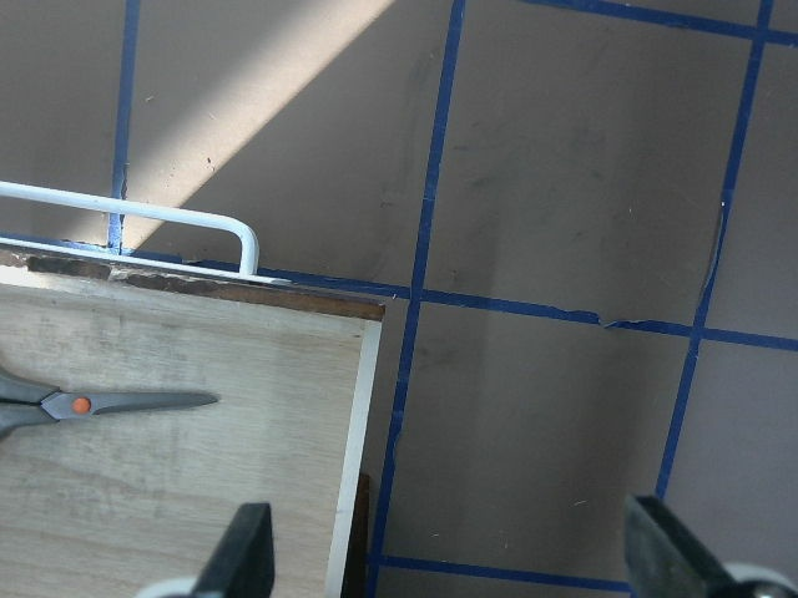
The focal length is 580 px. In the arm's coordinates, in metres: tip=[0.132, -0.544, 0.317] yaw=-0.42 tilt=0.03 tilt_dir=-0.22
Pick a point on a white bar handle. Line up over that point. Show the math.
White bar handle: pixel (9, 189)
Going straight down, the gripper lands at: (407, 335)
Error right in the picture ≈ -0.219 m
Error up in the picture ≈ 0.108 m
Picture right, in the arm's axes = (cos(yaw), sin(yaw)) = (cos(-0.42), sin(-0.42)) = (0.913, -0.408)
Picture up, in the arm's axes = (-sin(yaw), cos(yaw)) = (0.408, 0.913)
Move = error right * picture right + error up * picture up = -0.219 * (0.913, -0.408) + 0.108 * (0.408, 0.913) = (-0.156, 0.188) m
Target = tip + move = (0.132, -0.544) + (-0.156, 0.188) = (-0.024, -0.356) m
Length of the move = sqrt((-0.156)^2 + 0.188^2) = 0.244 m
Lined up before the move (within 0.02 m)? 0.244 >= 0.02, so no
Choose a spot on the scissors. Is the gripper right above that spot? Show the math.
Scissors: pixel (29, 404)
Going straight down, the gripper lands at: (407, 335)
Error right in the picture ≈ -0.231 m
Error up in the picture ≈ -0.017 m
Picture right, in the arm's axes = (cos(yaw), sin(yaw)) = (cos(-0.42), sin(-0.42)) = (0.913, -0.408)
Picture up, in the arm's axes = (-sin(yaw), cos(yaw)) = (0.408, 0.913)
Move = error right * picture right + error up * picture up = -0.231 * (0.913, -0.408) + (-0.017) * (0.408, 0.913) = (-0.218, 0.079) m
Target = tip + move = (0.132, -0.544) + (-0.218, 0.079) = (-0.086, -0.465) m
Length of the move = sqrt((-0.218)^2 + 0.079^2) = 0.232 m
Lined up (within 0.02 m)? 0.232 >= 0.02, so no
